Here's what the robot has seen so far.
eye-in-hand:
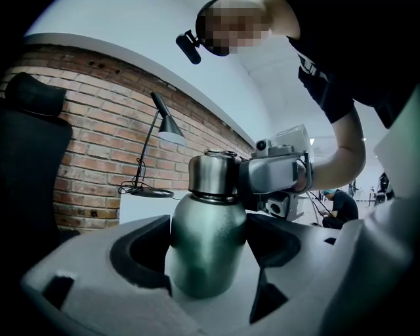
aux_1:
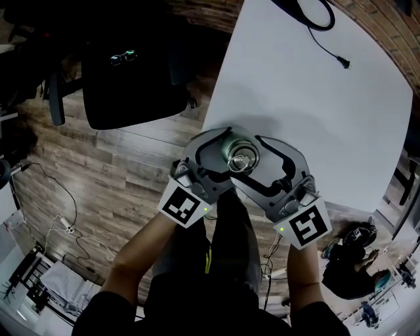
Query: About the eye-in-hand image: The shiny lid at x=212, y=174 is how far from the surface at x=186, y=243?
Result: Somewhere around 62 millimetres.
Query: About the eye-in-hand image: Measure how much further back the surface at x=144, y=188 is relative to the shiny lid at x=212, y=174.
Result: That's about 332 millimetres.
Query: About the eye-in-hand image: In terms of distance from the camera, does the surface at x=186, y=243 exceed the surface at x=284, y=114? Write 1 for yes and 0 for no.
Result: 0
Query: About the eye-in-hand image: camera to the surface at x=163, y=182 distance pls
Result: The depth is 563 millimetres.
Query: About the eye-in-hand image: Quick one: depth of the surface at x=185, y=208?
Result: It's 80 millimetres away.
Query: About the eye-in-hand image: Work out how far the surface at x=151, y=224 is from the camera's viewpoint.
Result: Looks like 64 millimetres.
